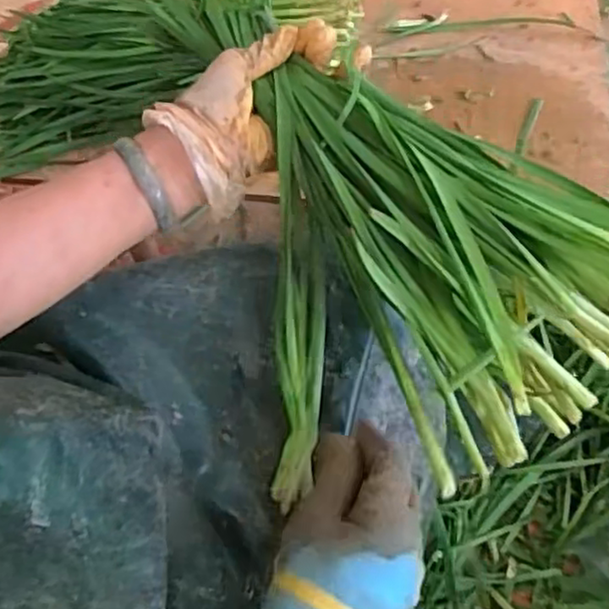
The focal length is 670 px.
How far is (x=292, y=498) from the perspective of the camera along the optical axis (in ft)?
1.423

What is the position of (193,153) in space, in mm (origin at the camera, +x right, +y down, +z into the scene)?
(-66, -89, 380)

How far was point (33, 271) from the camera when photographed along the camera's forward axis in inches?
15.03

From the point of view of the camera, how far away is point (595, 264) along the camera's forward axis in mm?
336

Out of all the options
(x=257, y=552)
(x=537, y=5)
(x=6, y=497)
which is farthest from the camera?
(x=537, y=5)

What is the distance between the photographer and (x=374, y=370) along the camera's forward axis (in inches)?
18.78

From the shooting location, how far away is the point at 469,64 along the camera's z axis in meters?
0.712

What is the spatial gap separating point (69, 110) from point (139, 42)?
0.336ft

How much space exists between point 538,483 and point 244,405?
48.2cm

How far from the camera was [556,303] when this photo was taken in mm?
324

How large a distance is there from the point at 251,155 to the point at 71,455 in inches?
7.78

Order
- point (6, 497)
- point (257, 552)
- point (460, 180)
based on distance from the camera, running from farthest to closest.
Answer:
point (257, 552)
point (460, 180)
point (6, 497)

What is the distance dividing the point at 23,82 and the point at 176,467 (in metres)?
0.478

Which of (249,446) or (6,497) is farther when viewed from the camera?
(249,446)

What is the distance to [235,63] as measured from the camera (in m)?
0.410

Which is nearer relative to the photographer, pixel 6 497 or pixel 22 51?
pixel 6 497

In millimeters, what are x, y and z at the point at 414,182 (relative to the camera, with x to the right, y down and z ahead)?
(61, -70, 369)

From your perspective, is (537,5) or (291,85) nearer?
(291,85)

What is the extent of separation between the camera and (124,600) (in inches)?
12.17

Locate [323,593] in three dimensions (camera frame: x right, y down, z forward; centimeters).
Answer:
(0.8, 13.8, 35.1)

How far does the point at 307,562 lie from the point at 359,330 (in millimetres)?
157

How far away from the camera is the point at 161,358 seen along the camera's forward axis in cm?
47.3

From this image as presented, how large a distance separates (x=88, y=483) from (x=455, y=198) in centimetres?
23.4
